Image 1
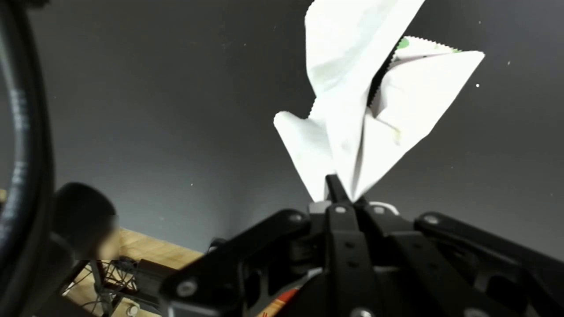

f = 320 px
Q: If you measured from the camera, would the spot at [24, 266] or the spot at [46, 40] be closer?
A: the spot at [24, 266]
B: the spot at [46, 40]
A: A: the spot at [24, 266]
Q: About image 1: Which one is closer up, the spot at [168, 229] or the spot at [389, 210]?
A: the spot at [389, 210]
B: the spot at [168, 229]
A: A: the spot at [389, 210]
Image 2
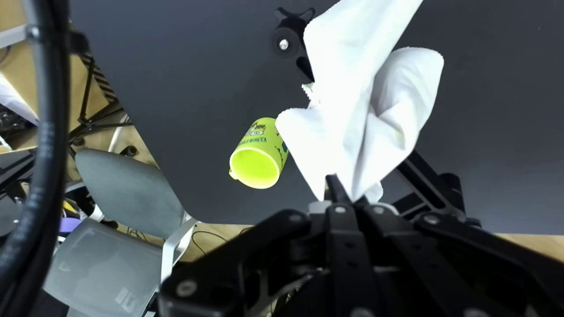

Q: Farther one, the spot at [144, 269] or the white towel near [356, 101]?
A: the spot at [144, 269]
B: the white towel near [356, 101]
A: A: the spot at [144, 269]
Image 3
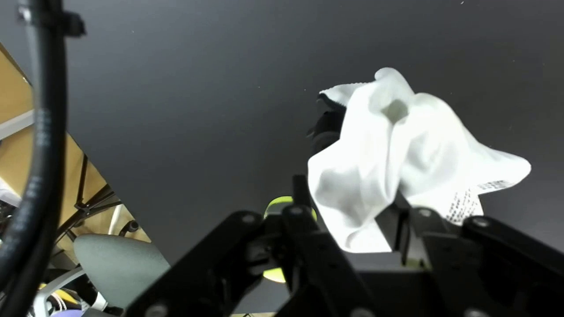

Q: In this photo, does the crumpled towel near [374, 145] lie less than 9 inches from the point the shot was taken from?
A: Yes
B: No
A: A: Yes
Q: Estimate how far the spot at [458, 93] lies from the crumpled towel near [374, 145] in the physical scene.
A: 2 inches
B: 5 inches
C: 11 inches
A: C: 11 inches
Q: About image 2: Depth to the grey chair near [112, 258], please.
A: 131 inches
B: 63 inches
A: B: 63 inches
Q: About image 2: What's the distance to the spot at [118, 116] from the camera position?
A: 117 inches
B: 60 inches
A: B: 60 inches
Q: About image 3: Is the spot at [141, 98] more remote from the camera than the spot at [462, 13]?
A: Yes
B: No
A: A: Yes
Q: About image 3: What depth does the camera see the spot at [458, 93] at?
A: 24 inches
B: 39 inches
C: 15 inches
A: C: 15 inches
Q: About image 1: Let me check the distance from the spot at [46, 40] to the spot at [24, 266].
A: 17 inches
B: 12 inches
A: B: 12 inches
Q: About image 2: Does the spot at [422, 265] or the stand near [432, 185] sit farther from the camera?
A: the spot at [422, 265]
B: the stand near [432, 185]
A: B: the stand near [432, 185]
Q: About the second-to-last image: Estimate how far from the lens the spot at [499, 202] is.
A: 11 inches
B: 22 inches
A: B: 22 inches
